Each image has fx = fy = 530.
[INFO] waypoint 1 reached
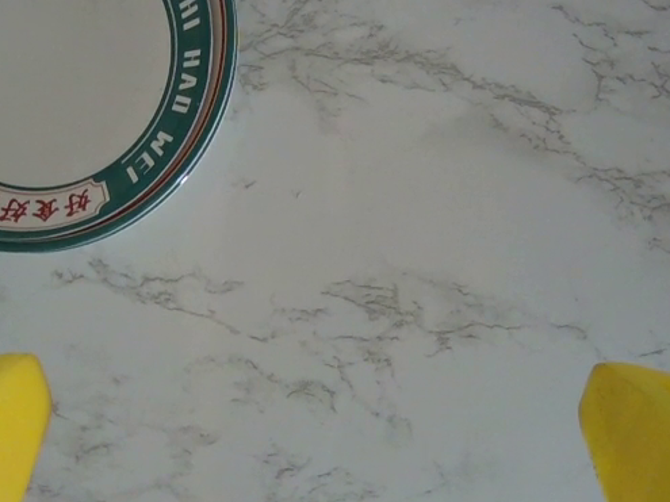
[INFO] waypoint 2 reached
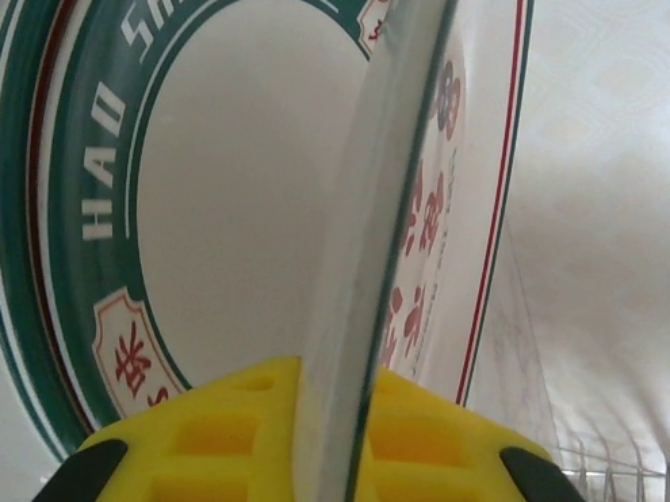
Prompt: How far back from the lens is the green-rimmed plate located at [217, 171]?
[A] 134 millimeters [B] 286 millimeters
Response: A

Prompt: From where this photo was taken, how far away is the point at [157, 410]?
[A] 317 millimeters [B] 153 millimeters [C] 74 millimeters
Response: C

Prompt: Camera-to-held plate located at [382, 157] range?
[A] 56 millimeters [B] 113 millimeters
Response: A

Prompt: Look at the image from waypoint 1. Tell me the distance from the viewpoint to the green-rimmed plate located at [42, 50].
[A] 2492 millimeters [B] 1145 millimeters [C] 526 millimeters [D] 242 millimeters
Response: D

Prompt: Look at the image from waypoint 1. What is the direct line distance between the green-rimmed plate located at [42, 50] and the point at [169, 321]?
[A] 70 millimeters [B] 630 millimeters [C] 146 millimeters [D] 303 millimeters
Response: C

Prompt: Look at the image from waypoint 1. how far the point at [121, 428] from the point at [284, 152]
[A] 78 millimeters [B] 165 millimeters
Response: B

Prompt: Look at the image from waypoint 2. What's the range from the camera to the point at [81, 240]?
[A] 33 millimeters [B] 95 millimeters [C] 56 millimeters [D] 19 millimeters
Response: B

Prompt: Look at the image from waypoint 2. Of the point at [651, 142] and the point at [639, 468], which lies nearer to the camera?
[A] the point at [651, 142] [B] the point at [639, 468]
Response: A

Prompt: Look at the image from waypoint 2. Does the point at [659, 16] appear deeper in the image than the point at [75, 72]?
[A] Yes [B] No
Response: A

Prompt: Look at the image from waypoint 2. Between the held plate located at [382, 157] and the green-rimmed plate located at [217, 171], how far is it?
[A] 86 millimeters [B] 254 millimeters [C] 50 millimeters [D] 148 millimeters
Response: A

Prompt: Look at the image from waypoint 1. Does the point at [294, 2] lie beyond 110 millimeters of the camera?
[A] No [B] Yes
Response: B

